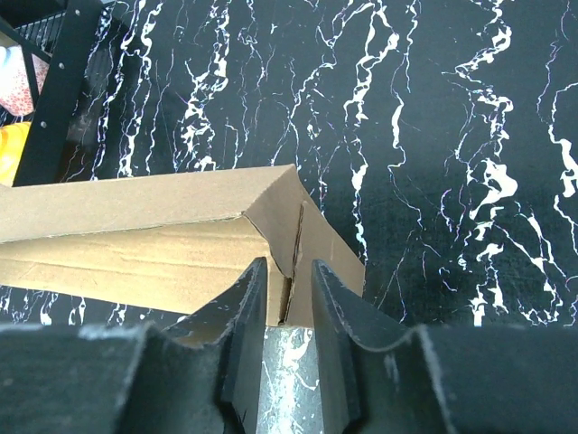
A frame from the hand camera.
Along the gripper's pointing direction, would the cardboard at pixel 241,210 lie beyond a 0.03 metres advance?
No

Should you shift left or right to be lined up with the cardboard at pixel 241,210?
For the cardboard at pixel 241,210, it's left.

